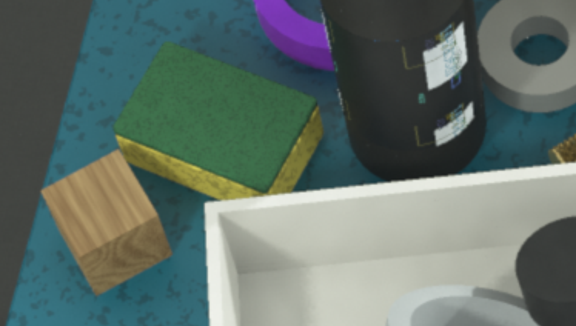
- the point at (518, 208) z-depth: 1.22m
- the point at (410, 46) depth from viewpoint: 1.16m
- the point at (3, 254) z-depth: 2.02m
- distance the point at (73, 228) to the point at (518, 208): 0.23m
